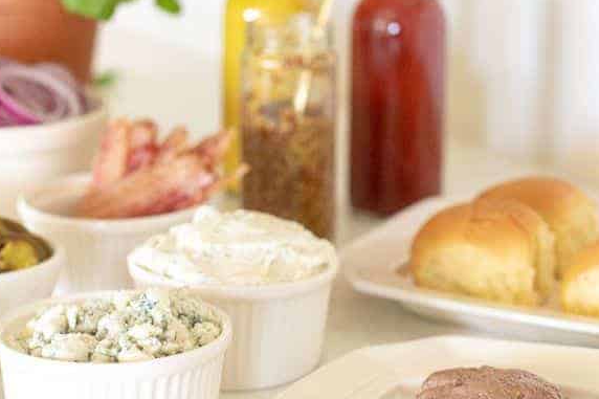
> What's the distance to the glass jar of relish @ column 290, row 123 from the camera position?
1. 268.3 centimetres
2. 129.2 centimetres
2
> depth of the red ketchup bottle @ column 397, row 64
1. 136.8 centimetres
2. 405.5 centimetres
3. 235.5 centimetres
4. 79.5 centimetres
1
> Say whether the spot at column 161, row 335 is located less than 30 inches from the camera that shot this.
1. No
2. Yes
1
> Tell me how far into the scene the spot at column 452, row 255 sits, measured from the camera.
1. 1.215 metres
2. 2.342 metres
1
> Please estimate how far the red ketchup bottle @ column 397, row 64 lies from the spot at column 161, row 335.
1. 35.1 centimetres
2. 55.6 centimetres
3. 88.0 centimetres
1
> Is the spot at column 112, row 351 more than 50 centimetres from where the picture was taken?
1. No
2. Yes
2
